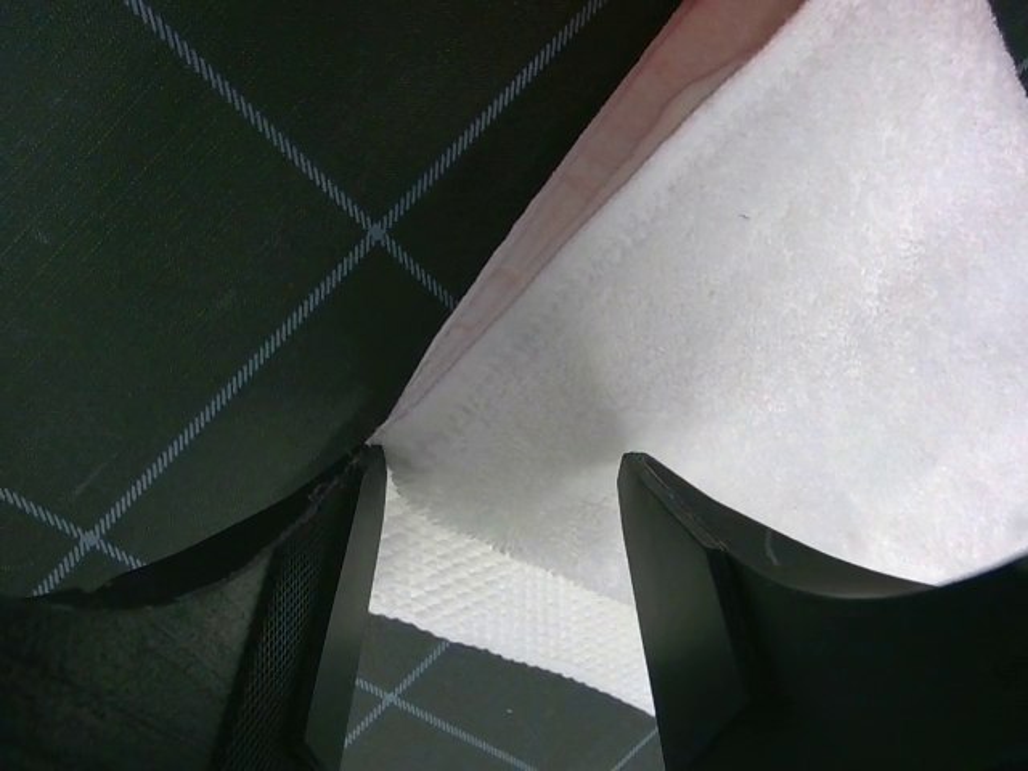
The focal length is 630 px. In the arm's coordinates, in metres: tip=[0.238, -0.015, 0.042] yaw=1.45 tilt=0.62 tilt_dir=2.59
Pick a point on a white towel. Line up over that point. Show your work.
White towel: pixel (787, 317)
Where the gripper would land: (481, 435)
Offset right in the picture ≈ 0.089 m
Offset up in the picture ≈ 0.028 m
Picture right, in the arm's axes = (cos(yaw), sin(yaw)) = (cos(1.45), sin(1.45)) = (0.121, 0.993)
Picture up, in the arm's axes = (-sin(yaw), cos(yaw)) = (-0.993, 0.121)
Move = offset right × picture right + offset up × picture up = 0.089 × (0.121, 0.993) + 0.028 × (-0.993, 0.121) = (-0.017, 0.092) m
Goal = tip + move = (0.238, -0.015) + (-0.017, 0.092) = (0.221, 0.077) m
Distance to move = √((-0.017)² + 0.092²) = 0.094 m
Lined up before the move (within 0.02 m)? 0.094 ≥ 0.02, so no
